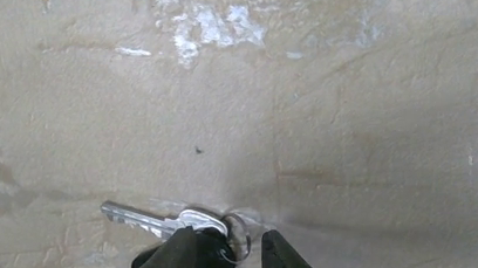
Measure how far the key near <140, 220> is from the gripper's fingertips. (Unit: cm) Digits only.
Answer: 4.7
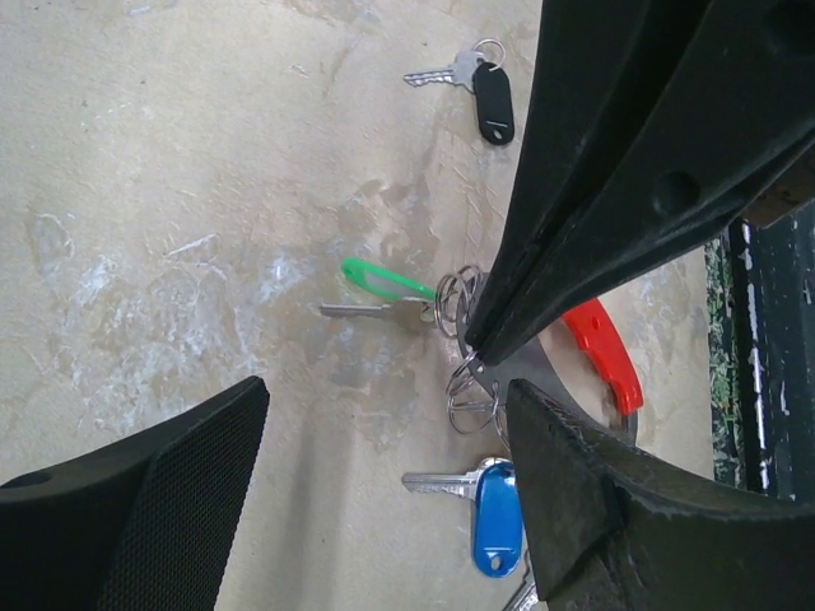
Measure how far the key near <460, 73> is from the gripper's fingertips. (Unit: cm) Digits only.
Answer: 20.1
